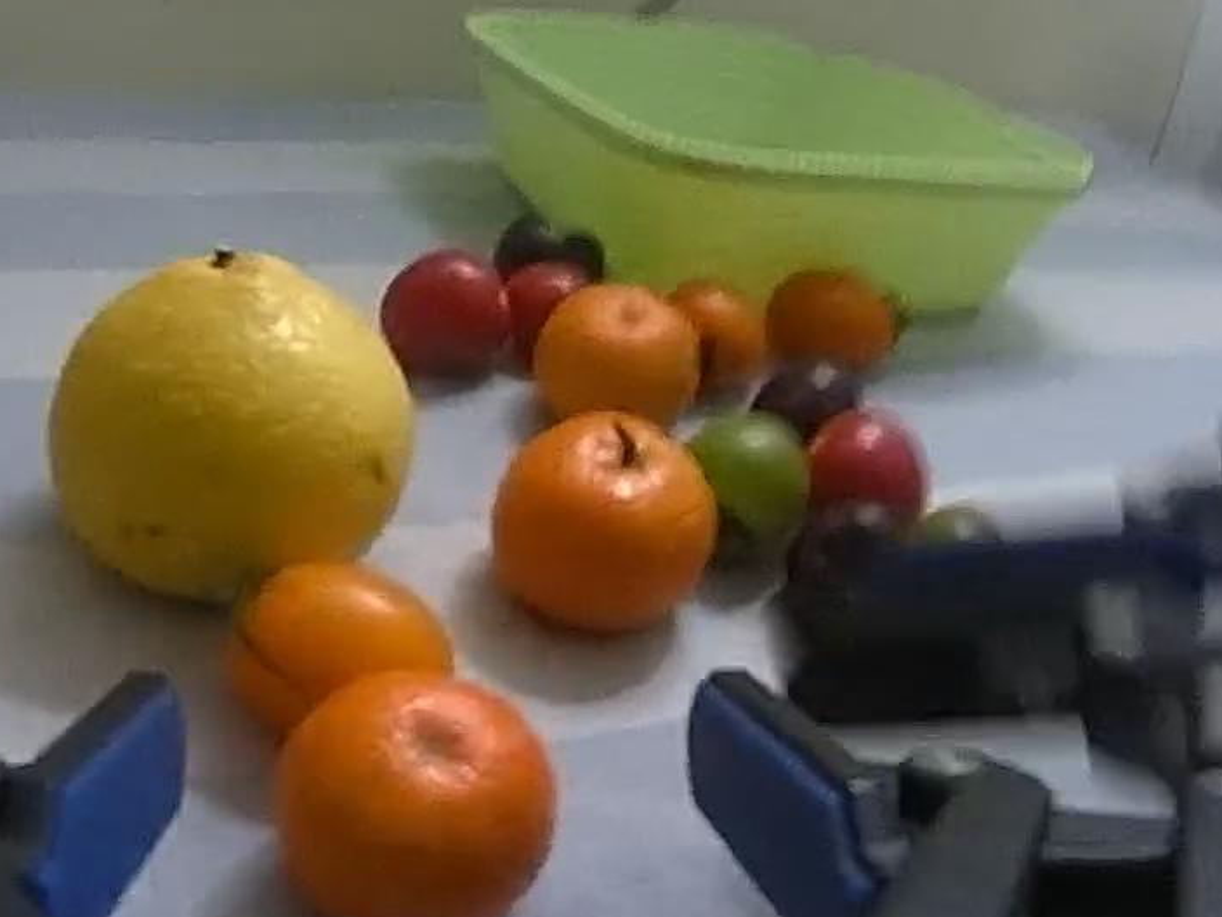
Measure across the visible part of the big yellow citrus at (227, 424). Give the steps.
Physical size ≈ 6.4 cm
Edge pixels: (52, 487), (396, 364)
Size in pixels = √((396 - 52)² + (487 - 364)²) = 365 px
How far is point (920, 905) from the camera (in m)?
0.08
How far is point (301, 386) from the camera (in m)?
0.21
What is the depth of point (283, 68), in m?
0.52
